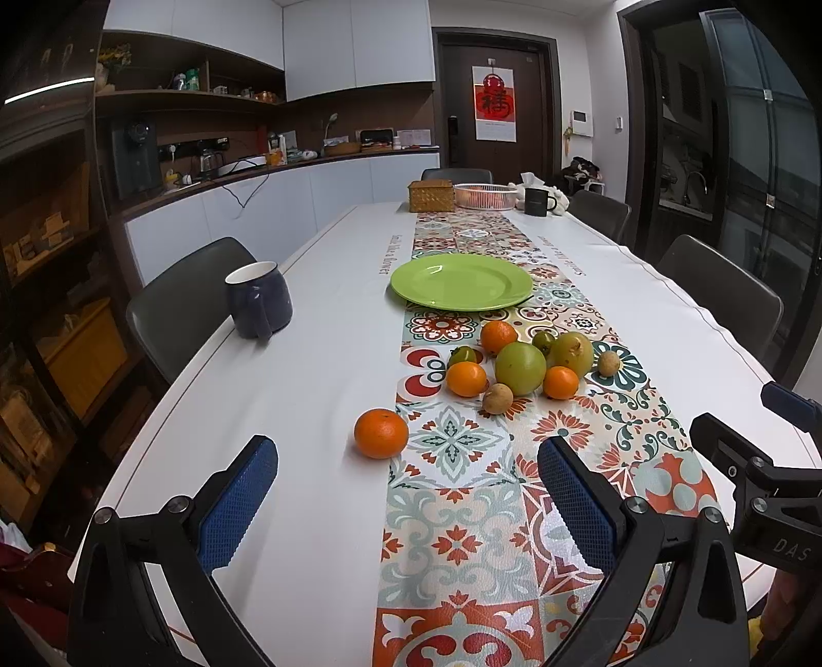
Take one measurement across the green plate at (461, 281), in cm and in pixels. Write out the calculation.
Physical size ≈ 21.7 cm
Opposite edges: (390, 280), (533, 284)
Size in pixels = √((533 - 390)² + (284 - 280)²) = 143 px
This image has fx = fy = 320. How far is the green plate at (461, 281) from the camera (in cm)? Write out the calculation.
Depth = focal length × physical size / size in pixels = 320 × 21.7 / 143 = 48.6 cm
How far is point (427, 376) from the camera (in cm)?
31.8
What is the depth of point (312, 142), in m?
1.948
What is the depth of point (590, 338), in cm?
35.4
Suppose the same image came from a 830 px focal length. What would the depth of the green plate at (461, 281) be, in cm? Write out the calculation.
Depth = focal length × physical size / size in pixels = 830 × 21.7 / 143 = 126.0 cm
